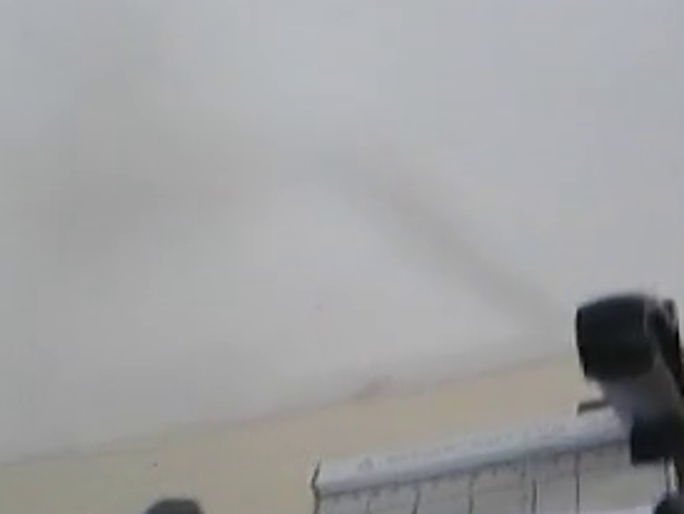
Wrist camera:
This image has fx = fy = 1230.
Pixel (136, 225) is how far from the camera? 0.762 metres.
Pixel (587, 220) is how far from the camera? 0.703 metres.
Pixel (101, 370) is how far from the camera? 0.813 metres.
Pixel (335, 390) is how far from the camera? 0.787 metres.
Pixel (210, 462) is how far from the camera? 0.776 metres.
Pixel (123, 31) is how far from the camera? 0.708 metres.
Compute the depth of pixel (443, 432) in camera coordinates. 0.714 metres.
